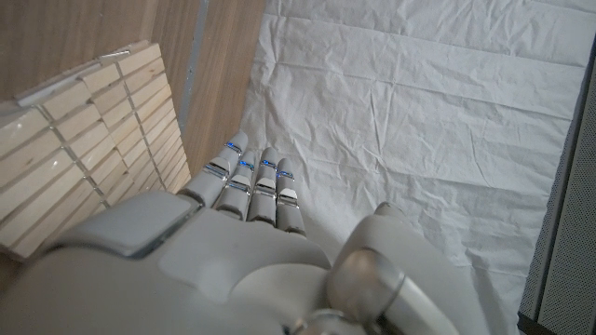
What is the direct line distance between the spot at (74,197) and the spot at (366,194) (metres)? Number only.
0.512
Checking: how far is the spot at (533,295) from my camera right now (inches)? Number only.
43.3
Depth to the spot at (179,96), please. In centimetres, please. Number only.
24.2
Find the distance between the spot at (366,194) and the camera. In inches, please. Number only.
20.7
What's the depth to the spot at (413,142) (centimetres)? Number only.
52.2
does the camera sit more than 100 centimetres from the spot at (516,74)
No.
